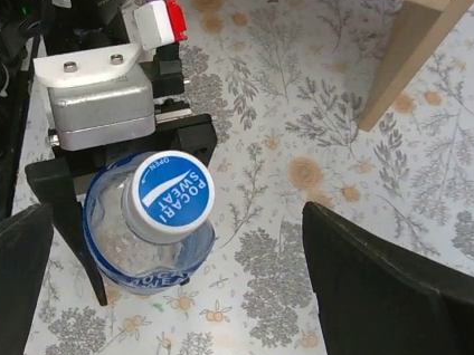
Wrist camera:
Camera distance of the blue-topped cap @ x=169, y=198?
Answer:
Approximately 0.149 m
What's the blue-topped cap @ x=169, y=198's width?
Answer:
Approximately 0.028 m
